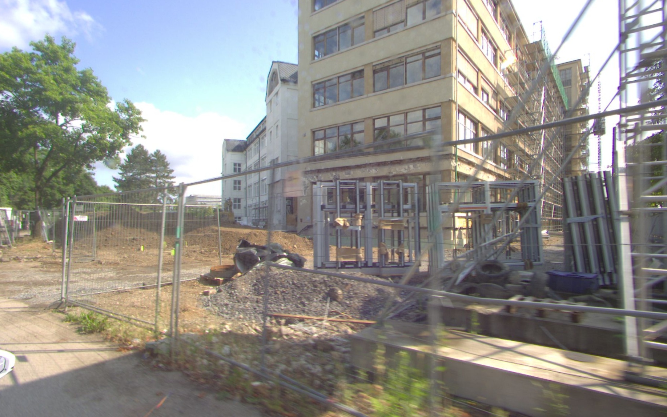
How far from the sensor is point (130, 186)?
7620cm

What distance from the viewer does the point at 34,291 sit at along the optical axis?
8649 millimetres

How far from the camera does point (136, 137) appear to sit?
74.9 ft

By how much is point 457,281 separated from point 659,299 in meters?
2.88

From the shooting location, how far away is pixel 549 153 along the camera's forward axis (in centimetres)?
5560

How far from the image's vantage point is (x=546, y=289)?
19.9ft

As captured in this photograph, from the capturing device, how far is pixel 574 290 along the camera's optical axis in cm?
574

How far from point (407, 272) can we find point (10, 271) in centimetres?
1297

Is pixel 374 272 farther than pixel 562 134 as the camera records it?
No

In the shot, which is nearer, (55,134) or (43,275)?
(43,275)

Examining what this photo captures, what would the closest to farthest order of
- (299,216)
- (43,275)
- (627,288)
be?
(627,288) < (43,275) < (299,216)

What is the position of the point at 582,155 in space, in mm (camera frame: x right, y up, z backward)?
(47784, 9872, -69323)

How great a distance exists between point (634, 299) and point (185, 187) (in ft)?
21.7

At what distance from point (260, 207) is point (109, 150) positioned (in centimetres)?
4631

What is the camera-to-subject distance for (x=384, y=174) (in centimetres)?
2530

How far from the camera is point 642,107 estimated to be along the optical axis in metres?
1.58

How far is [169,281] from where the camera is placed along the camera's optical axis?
28.2 feet

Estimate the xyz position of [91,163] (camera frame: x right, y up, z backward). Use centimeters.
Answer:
(-1379, 246, -2023)

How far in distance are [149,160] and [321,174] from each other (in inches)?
2531

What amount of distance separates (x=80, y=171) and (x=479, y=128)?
28.9 m

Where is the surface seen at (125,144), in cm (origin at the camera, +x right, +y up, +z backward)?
(-1327, 393, -2269)

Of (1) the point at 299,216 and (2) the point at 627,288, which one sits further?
(1) the point at 299,216

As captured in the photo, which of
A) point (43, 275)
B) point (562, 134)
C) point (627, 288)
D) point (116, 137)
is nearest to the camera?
point (627, 288)
